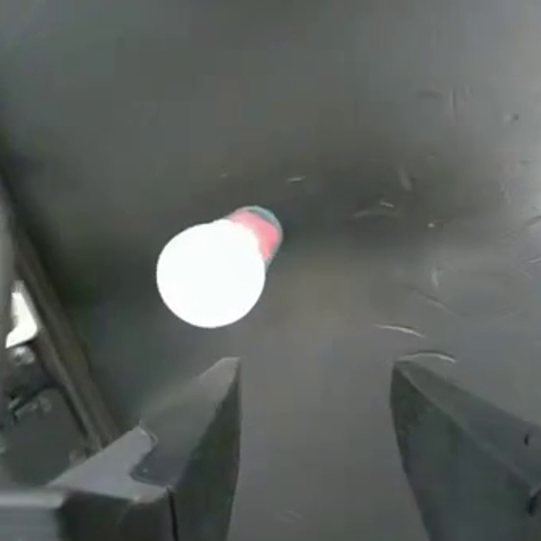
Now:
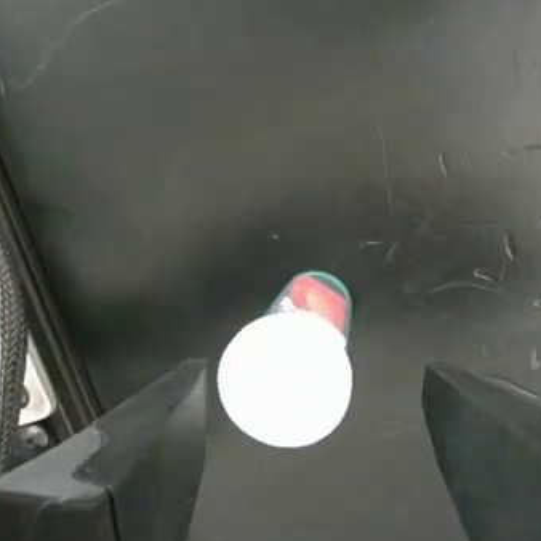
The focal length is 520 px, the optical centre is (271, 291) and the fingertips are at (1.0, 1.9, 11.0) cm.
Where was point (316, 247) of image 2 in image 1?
[251, 185]
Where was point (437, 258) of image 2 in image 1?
[350, 189]
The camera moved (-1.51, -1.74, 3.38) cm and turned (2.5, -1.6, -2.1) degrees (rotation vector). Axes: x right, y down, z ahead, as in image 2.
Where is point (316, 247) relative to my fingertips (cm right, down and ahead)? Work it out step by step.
Match in image 1: (251, 185)
Lens distortion: small
With the camera's turn undone = (251, 185) rotated by (-2.5, 1.6, 2.1) degrees = (269, 208)
Parallax in x = 269 - 316 = -47 px
Pixels from centre = 269 - 271 = -2 px
Depth = (focal length · move right - pixels from centre · move ahead) / parallax = (520 · (-1.51) - (-2) · 3.38) / (-47) = (-785.2 - (-6.76)) / (-47) = -778.44 / (-47) = 16.6 cm
Right of the camera = (x - centre x) · depth / focal length = (316 - 271) · 16.6 / 520 = 1.4 cm
Down from the camera = (y - centre y) · depth / focal length = (247 - 291) · 16.6 / 520 = -1.4 cm
From the fingertips = (right, down, depth) - fingertips = (1.4, -1.4, 16.6) - (1.0, 1.9, 11.0) = (0.4, -3.3, 5.6) cm
If I closed now, would that point be between the fingertips? no
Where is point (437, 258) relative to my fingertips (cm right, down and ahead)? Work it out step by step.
Match in image 1: (350, 189)
Lens distortion: small
With the camera's turn undone = (350, 189) rotated by (-2.5, 1.6, 2.1) degrees = (368, 215)
Parallax in x = 368 - 437 = -69 px
Pixels from centre = 368 - 271 = 97 px
Depth = (focal length · move right - pixels from centre · move ahead) / parallax = (520 · (-1.51) - 97 · 3.38) / (-69) = (-785.2 - 327.86) / (-69) = -1113.06 / (-69) = 16.1 cm
Right of the camera = (x - centre x) · depth / focal length = (437 - 271) · 16.1 / 520 = 5.1 cm
Down from the camera = (y - centre y) · depth / focal length = (258 - 291) · 16.1 / 520 = -1.0 cm
From the fingertips = (right, down, depth) - fingertips = (5.1, -1.0, 16.1) - (1.0, 1.9, 11.0) = (4.1, -2.9, 5.1) cm
If I closed now, would that point be between the fingertips? no
